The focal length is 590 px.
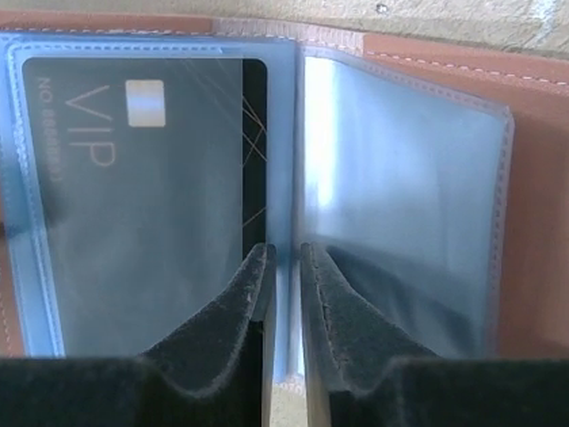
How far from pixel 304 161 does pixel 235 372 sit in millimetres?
78

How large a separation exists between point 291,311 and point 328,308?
0.057m

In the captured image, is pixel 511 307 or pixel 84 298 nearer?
pixel 511 307

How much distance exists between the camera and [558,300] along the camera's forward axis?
0.117 metres

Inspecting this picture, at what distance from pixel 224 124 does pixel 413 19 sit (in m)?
0.048

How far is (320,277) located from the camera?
0.118 m

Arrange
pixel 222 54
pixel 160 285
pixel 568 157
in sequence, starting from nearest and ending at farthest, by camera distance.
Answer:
pixel 568 157 < pixel 222 54 < pixel 160 285

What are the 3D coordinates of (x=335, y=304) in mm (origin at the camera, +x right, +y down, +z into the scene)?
(9, 15, 101)

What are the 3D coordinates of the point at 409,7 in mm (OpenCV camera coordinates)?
(26, -43, 120)

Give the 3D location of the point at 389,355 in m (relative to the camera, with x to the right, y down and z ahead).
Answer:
(0.014, 0.019, 0.079)

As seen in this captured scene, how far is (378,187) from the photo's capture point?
127 millimetres

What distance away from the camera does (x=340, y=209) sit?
0.137 metres

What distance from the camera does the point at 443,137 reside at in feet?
0.372

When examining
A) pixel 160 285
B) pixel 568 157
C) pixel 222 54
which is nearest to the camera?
pixel 568 157

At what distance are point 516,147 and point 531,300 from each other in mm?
32

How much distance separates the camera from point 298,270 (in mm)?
140

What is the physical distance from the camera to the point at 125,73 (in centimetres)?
13.1

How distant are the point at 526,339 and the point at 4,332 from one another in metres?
0.129

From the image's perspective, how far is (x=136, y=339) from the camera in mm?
159

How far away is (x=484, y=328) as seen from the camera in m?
0.118

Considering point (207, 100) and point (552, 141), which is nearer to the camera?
point (552, 141)
